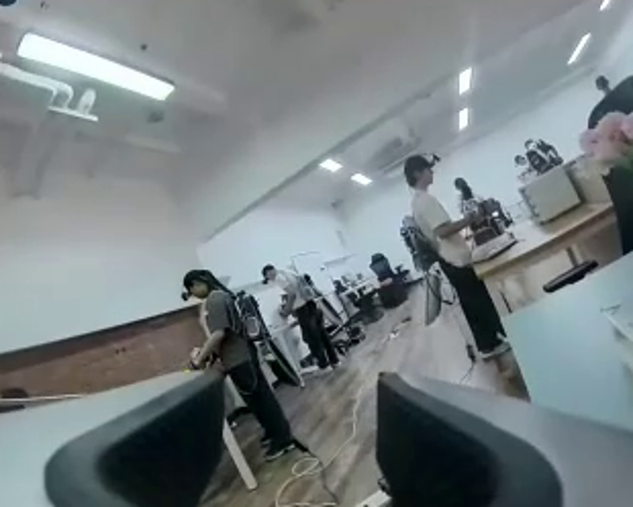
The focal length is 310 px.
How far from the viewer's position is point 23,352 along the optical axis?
1.769 metres

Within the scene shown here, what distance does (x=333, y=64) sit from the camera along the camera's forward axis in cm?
270.1

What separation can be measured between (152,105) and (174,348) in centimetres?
232.8

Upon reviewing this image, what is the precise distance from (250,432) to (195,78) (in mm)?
3334

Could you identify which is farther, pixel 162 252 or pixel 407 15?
pixel 162 252

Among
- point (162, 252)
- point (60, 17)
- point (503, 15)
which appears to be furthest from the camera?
point (162, 252)

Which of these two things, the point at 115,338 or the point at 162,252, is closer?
the point at 115,338

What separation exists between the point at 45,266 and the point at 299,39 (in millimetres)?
3263

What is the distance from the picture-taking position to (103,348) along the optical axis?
7.660ft

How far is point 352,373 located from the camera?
122.38 inches

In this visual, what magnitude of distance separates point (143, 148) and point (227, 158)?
0.969 meters

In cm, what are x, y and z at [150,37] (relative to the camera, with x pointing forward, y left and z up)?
(200.5, 136.9, 177.2)

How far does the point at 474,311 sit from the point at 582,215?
1007mm

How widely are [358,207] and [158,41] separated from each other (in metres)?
4.048

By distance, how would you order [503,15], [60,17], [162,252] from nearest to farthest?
[60,17]
[503,15]
[162,252]

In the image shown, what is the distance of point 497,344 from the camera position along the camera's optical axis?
2009mm

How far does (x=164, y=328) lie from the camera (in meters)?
2.916

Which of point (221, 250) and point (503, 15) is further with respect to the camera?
point (221, 250)

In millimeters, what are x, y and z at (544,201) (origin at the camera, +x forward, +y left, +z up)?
(1589, -1344, 285)

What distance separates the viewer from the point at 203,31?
2.211 metres

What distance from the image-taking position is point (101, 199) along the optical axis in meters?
2.837

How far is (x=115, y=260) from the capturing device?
2728 millimetres

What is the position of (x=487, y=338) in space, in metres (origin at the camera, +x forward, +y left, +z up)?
(2.033, -1.205, -0.610)
